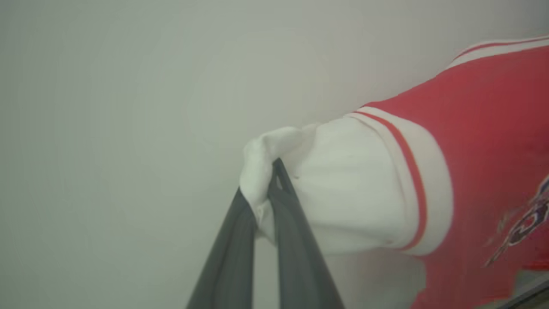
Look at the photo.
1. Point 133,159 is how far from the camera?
23.6 centimetres.
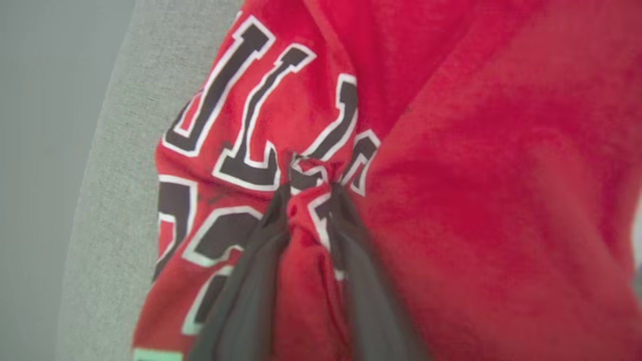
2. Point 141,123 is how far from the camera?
13.9 centimetres.
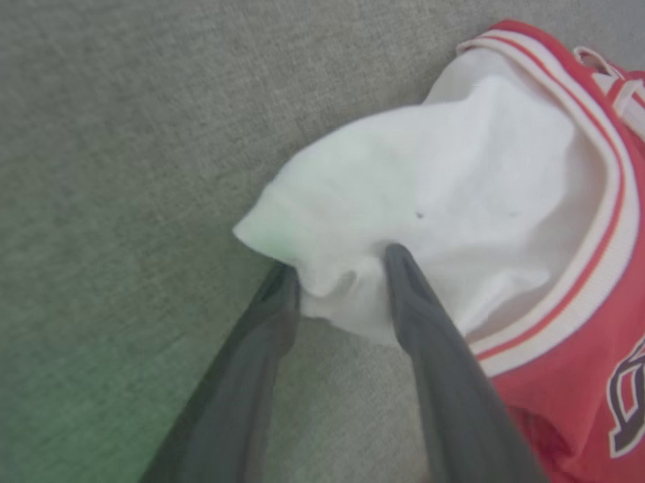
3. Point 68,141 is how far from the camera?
7.0 centimetres.
